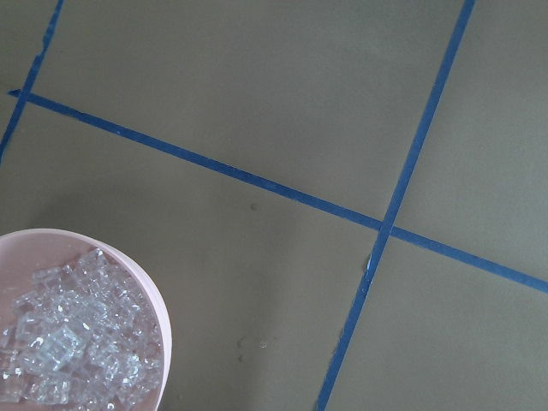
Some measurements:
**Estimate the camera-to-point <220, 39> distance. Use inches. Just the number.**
16.2

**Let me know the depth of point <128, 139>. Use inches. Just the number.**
16.2

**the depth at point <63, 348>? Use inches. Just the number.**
13.2

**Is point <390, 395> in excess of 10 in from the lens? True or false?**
true

